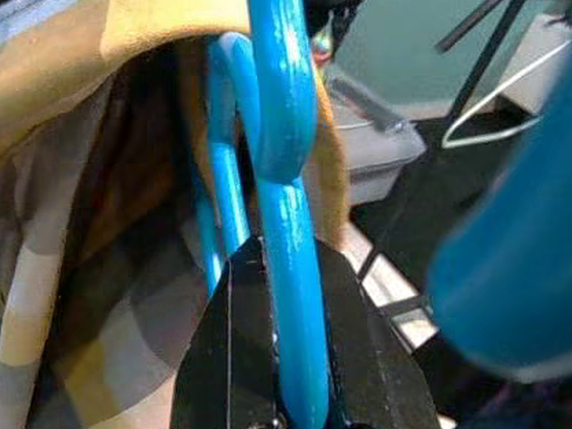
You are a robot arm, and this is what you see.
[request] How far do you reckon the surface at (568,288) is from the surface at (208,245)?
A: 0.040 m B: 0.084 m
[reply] B
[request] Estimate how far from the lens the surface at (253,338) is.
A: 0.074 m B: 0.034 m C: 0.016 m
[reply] A
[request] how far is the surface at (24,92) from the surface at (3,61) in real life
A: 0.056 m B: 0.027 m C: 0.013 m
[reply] C
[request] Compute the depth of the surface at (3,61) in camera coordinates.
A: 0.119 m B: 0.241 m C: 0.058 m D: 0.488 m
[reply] A
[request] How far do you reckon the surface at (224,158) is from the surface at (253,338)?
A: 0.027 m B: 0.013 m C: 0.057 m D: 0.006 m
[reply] C
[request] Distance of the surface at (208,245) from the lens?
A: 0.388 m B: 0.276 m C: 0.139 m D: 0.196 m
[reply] C
